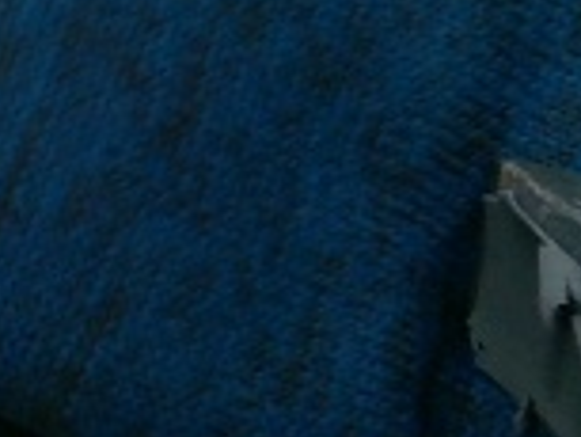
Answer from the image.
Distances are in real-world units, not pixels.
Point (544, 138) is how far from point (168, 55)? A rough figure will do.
5cm

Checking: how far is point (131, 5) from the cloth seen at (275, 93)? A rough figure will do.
3cm

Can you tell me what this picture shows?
It is a dim, blurry close-up of dark blue textured fabric with black flecks, with part of a grey, rough-edged object at the right side.

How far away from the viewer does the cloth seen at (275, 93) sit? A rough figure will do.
11cm

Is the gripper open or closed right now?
Can't tell from this view

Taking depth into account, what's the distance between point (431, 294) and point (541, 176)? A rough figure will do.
2cm

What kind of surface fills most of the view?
Dark blue, textured fabric

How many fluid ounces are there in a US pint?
There are 16 US fluid ounces in a US pint.

